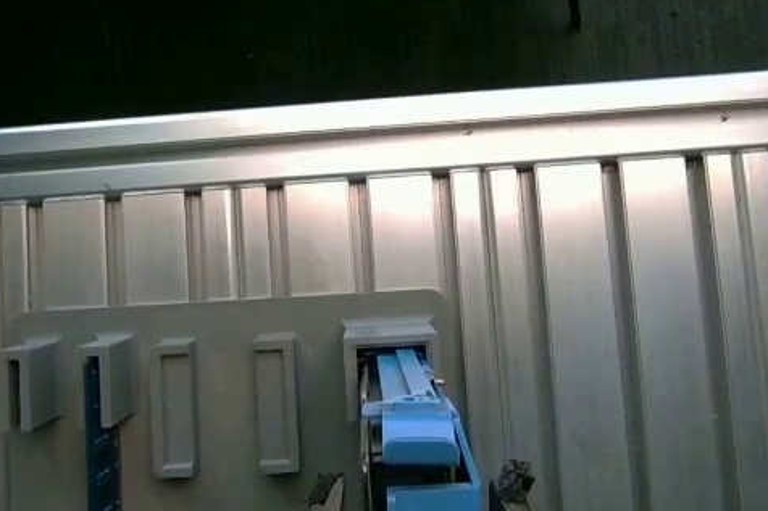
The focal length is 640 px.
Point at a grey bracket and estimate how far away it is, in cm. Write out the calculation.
Position in the image: (173, 357)
Endpoints: (171, 339), (176, 478)
Size in pixels = sqrt((176 - 171)^2 + (478 - 339)^2) = 139 px
Real size: about 6.0 cm
Distance from the camera = focal length * real size / size in pixels = 640 * 6.0 / 139 = 27.6 cm
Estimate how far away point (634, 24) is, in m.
1.061
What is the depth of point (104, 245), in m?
0.301
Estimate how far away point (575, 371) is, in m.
0.295
